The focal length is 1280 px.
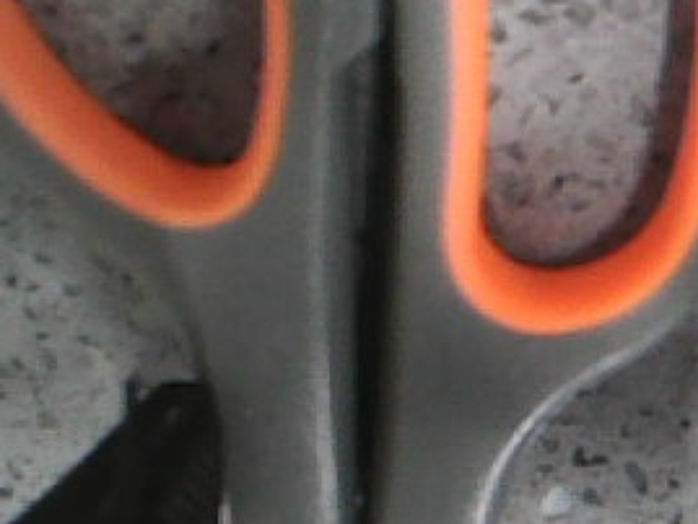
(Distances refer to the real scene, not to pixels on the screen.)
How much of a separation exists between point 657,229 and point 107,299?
56 millimetres

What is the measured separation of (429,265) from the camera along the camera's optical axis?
0.118 m

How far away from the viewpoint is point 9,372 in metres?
0.140

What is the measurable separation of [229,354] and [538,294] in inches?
1.17

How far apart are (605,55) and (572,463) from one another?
4.5cm

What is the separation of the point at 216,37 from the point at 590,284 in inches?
1.67

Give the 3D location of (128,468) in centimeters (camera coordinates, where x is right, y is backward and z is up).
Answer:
(-1.6, -10.0, -1.5)

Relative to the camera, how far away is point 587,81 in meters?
0.119

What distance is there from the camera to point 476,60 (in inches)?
4.36

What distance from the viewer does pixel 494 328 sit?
0.119 meters

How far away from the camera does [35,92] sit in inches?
4.59

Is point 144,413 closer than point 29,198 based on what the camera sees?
Yes

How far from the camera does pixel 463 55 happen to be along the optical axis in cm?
11.0

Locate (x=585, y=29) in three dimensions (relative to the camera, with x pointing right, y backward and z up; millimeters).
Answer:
(22, -117, 22)

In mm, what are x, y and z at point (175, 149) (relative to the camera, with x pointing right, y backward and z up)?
(-17, -128, 11)

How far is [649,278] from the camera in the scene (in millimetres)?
116

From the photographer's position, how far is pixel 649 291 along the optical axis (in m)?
0.116

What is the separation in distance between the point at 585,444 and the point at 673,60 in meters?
0.043

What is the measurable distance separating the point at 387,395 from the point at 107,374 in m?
0.032
